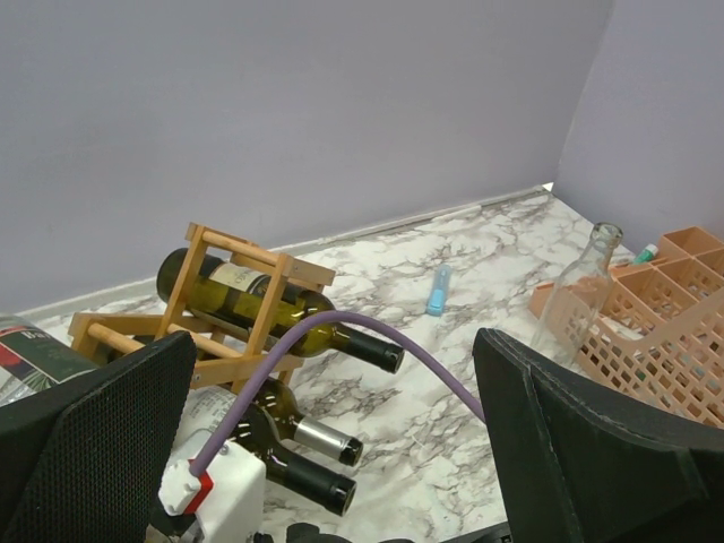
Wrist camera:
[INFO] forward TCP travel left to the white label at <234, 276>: 270 mm
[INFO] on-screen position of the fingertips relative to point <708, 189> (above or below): Below
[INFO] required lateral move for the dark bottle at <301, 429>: Left
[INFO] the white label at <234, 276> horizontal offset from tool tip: 127 mm to the left
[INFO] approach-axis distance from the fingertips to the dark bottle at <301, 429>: 127 mm
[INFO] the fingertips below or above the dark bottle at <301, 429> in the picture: Above
